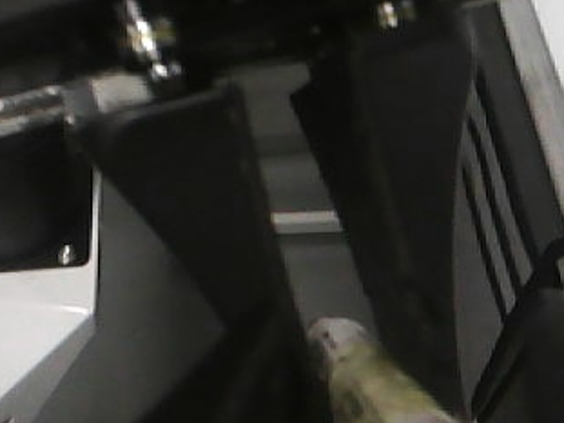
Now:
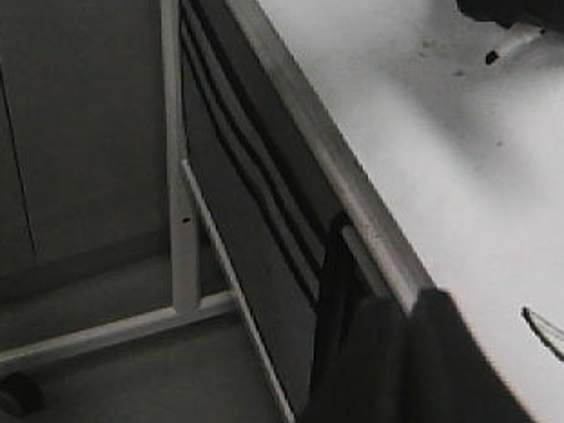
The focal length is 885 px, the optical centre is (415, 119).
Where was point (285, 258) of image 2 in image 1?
[482, 250]
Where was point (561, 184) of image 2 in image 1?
out of view
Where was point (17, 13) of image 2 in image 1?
out of view
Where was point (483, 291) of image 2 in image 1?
out of view
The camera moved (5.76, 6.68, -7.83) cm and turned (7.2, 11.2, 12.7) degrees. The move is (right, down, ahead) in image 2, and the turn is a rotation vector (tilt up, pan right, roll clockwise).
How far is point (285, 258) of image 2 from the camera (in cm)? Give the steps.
In image 1: (482, 250)
Lens distortion: small
Corrected for the turn = (482, 250) rotated by (-7.2, -11.2, -12.7) degrees = (350, 367)
Parallax in y = 367 - 258 = 109 px
Pixels from centre = 367 - 119 = 248 px
Depth = (focal length * move down - pixels from centre * move ahead) / parallax = (885 * 6.68 - 248 * (-7.83)) / 109 = (5911.8 - (-1941.84)) / 109 = 7853.64 / 109 = 72.1 cm
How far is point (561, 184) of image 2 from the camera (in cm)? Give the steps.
In image 1: out of view, so can't triangulate
Estimated depth ~ 40.1 cm
